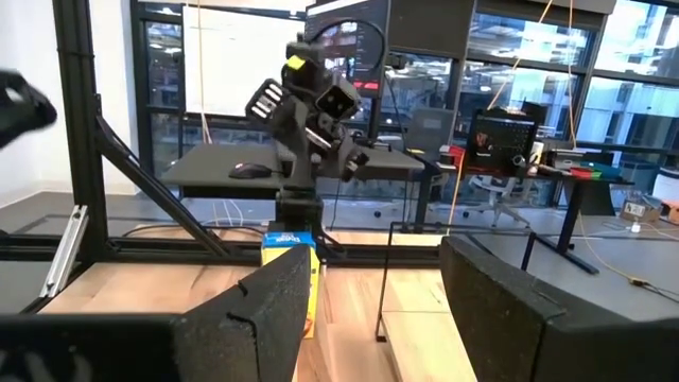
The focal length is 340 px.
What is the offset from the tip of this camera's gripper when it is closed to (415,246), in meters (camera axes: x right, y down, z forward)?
(0.150, 0.114, 0.704)

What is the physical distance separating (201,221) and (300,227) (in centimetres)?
48.1

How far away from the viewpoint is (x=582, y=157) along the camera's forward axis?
2762mm

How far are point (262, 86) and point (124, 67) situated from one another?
11.358 ft

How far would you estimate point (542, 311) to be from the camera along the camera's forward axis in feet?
0.20

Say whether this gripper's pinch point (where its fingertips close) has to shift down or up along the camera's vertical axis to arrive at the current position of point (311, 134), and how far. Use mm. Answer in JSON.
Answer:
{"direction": "up", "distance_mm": 96}

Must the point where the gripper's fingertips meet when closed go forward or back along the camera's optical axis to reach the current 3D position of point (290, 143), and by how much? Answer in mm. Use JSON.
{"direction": "forward", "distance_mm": 329}

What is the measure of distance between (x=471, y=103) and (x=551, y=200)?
1.41m

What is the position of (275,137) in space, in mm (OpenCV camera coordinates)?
(-92, -68, 440)

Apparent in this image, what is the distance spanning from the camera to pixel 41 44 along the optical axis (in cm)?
285.8

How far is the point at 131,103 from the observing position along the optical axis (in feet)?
10.65

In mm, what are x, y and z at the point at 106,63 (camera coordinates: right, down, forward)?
(-2189, -1159, 3088)

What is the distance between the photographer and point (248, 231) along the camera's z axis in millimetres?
799

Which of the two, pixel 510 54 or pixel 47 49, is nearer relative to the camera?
pixel 47 49

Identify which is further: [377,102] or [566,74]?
[566,74]

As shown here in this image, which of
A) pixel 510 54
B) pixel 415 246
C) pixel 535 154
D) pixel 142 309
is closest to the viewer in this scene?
pixel 142 309

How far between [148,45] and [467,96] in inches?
128.21

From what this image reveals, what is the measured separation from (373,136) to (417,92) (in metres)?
2.38

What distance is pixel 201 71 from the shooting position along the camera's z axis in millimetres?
3216

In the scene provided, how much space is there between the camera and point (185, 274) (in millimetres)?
621

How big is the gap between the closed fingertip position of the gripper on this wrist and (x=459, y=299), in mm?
29

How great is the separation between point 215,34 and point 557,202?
3.97 m

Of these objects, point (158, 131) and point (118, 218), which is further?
point (158, 131)

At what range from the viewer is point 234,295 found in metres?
0.07

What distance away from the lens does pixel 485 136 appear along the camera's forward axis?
2.26 meters

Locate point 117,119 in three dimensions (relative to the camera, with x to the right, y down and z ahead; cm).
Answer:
(-217.5, -67.4, 321.4)

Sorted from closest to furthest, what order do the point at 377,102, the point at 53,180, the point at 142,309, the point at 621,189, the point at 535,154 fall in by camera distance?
the point at 142,309, the point at 377,102, the point at 535,154, the point at 53,180, the point at 621,189
